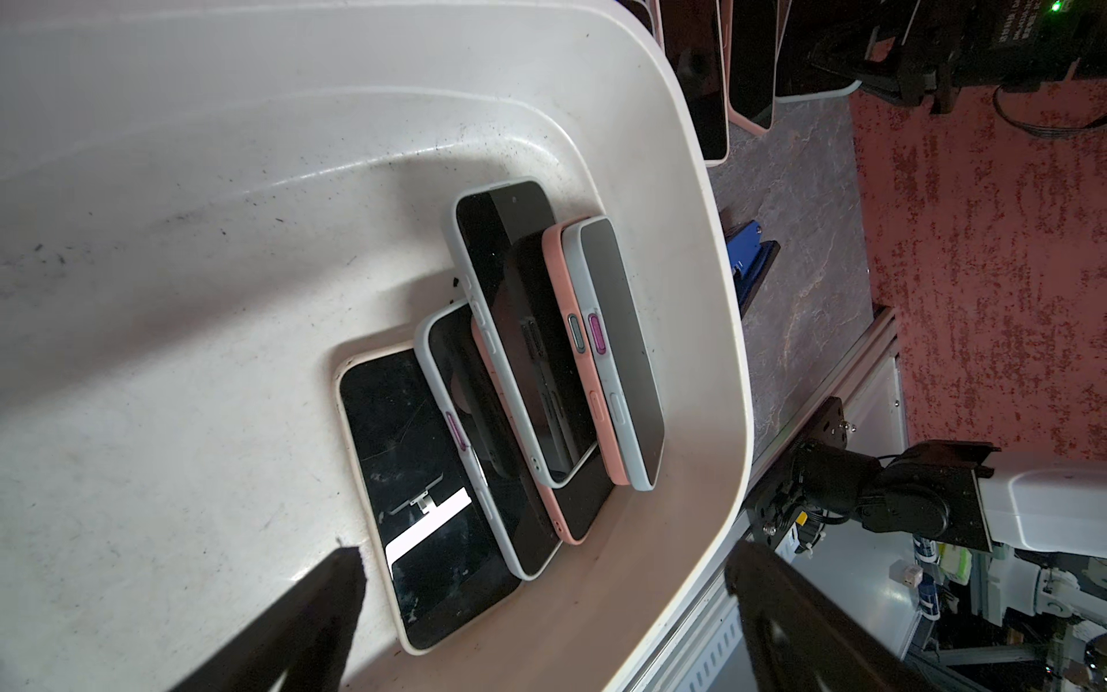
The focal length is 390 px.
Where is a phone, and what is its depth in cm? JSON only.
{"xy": [643, 407], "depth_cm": 25.5}
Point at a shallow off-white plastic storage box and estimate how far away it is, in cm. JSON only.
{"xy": [240, 157], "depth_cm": 15.3}
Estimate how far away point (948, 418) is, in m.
0.57
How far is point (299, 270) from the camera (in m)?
0.17
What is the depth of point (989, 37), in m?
0.26
